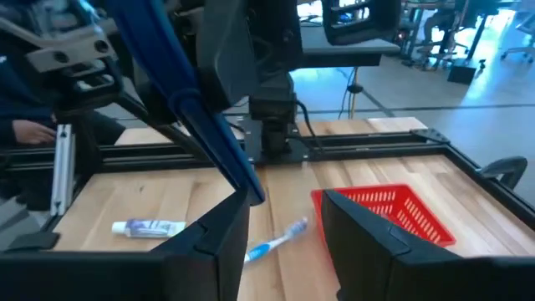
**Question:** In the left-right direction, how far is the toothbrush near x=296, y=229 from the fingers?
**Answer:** right 3.4 cm

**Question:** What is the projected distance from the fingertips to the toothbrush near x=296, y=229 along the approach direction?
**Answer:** 24.0 cm

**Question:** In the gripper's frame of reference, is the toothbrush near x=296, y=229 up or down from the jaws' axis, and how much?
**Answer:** down 19.2 cm

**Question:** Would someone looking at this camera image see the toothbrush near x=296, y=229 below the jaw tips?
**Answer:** yes

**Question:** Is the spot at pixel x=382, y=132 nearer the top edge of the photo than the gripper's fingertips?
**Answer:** yes

